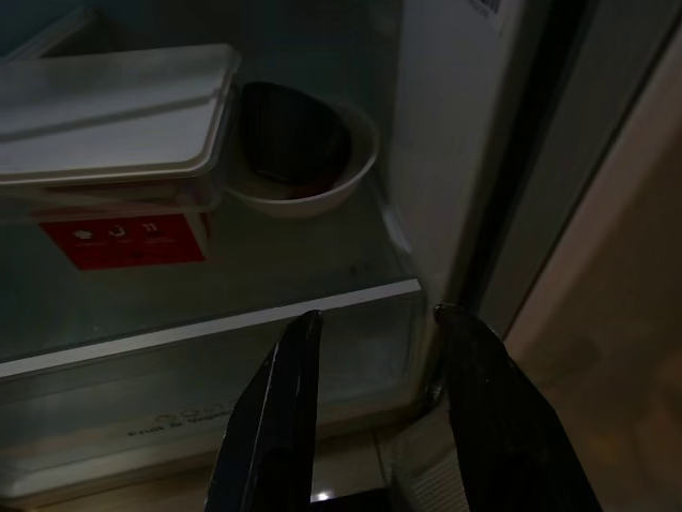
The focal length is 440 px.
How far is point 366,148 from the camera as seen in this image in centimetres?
36.8

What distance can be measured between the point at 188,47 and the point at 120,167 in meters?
0.134

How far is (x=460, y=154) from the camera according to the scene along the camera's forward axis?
0.724ft

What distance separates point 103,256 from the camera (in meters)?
0.346

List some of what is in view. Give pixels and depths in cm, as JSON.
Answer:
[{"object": "small white bowl", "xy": [308, 204], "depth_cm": 34.3}]

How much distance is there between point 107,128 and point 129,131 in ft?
0.053

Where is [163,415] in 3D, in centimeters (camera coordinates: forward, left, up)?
(44.9, 18.4, -16.4)

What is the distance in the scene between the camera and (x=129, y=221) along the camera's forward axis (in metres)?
0.322

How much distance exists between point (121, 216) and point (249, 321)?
11.5 centimetres

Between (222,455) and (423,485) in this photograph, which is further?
(423,485)

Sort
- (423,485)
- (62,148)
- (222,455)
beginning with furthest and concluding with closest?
(423,485), (62,148), (222,455)

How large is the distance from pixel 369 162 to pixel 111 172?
0.624 ft

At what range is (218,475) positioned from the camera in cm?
6.5

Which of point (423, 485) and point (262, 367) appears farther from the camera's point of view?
point (423, 485)

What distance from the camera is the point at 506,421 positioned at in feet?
0.241

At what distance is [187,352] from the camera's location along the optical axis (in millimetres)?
333

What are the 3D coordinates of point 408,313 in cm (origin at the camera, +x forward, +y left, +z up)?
(36.3, -5.6, -4.8)

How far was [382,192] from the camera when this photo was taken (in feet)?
1.254
